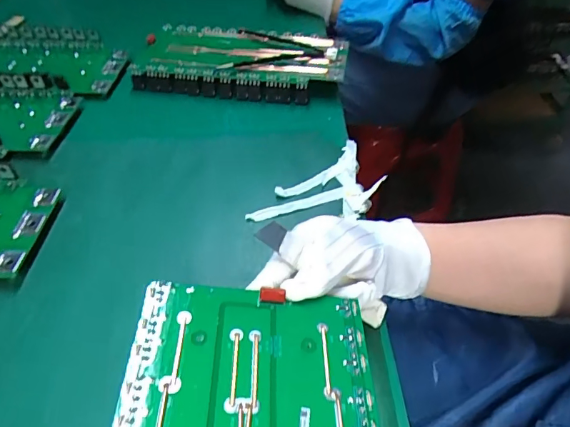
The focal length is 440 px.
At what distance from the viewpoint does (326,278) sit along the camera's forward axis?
30.0cm

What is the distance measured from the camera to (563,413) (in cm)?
37.2

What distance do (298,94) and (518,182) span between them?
4.636 feet

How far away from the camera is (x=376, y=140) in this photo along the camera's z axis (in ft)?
3.29

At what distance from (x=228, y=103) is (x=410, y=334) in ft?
1.18

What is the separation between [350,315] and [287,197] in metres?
0.19

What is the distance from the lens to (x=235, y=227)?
0.44m

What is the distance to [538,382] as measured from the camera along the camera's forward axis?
39.5 centimetres

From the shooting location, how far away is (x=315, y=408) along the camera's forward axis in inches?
9.59

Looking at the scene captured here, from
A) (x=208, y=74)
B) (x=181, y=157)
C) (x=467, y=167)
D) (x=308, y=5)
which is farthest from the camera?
(x=467, y=167)

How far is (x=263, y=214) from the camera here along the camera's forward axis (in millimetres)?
437

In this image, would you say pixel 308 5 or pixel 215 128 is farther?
pixel 308 5

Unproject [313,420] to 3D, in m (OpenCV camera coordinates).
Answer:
(0.015, 0.111, 0.238)

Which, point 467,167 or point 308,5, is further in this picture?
point 467,167

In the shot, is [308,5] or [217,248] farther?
[308,5]

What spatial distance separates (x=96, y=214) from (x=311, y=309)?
0.850 feet

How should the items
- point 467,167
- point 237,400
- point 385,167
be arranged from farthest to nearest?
point 467,167 → point 385,167 → point 237,400

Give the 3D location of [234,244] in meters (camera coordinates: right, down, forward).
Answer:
(-0.048, 0.030, 0.423)

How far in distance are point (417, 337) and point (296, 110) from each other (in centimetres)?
31.5

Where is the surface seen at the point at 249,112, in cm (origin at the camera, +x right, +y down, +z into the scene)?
(-4.6, -13.0, 57.0)

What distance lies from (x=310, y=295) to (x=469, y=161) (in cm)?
146.8

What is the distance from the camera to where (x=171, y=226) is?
0.45 meters

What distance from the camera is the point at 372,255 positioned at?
0.32m
